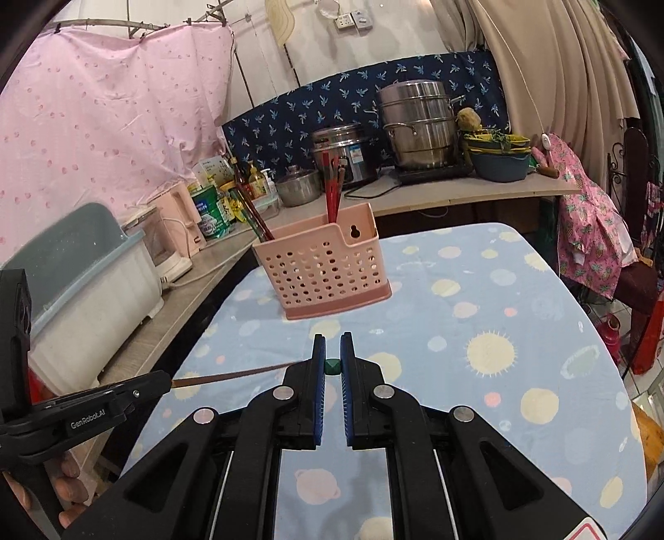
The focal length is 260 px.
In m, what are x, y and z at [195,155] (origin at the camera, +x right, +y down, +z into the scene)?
(-0.681, -0.604, 1.027)

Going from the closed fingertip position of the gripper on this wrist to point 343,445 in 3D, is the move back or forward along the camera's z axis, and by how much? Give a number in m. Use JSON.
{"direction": "forward", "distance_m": 0.098}

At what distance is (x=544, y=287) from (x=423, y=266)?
229 millimetres

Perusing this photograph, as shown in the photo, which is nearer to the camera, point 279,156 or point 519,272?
point 519,272

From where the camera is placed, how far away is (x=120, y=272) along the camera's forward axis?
374 mm

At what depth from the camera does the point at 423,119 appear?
27.10 inches

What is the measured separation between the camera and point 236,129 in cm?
115.2

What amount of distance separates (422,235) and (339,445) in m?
0.473

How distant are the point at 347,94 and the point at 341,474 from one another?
130.9 cm

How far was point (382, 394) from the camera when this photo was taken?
74mm

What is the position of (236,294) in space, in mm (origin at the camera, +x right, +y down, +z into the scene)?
(-232, 36, 582)

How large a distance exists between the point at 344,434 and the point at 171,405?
29.8cm

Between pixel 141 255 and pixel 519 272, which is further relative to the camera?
pixel 141 255

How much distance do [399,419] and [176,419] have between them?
39.5 cm

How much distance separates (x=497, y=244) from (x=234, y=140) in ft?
4.435

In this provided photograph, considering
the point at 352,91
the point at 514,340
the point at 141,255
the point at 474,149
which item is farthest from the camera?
the point at 352,91

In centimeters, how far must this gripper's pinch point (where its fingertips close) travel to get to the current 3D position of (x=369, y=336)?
23.2

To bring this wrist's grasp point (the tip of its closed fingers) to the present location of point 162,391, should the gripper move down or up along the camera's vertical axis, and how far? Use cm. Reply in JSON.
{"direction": "down", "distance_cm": 5.0}

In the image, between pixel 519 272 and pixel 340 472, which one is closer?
pixel 340 472

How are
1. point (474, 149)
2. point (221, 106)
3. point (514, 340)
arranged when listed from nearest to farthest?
point (514, 340) < point (474, 149) < point (221, 106)

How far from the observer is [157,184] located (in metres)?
0.778

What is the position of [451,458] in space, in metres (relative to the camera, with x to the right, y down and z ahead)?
(0.033, 0.050, 0.053)

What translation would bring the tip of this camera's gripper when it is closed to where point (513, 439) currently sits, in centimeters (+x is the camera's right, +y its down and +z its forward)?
(17.0, 11.7, 3.5)

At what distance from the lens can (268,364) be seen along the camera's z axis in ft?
1.188

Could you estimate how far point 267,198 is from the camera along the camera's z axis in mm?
965

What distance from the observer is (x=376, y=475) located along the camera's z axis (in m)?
0.189

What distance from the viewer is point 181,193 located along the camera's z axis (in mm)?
681
